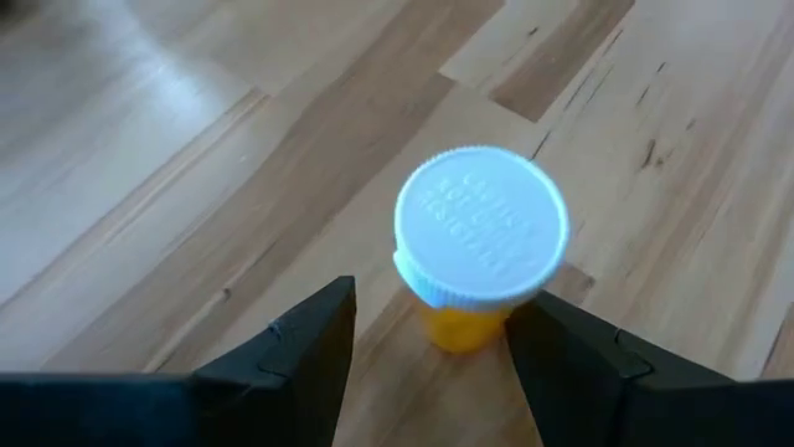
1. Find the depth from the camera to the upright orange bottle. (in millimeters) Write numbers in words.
Fifty-eight millimetres.
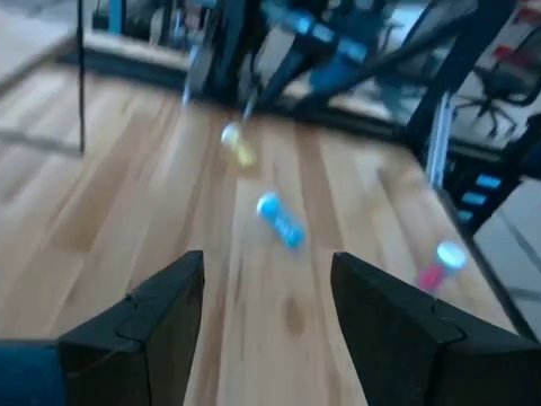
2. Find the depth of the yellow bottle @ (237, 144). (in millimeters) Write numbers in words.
Five hundred seventeen millimetres.
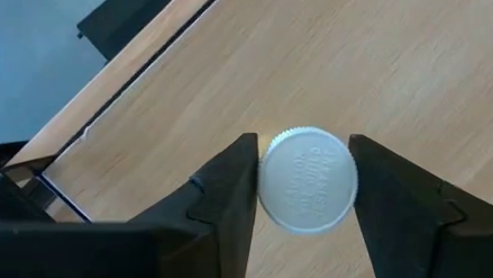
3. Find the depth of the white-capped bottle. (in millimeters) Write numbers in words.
Ninety-one millimetres.
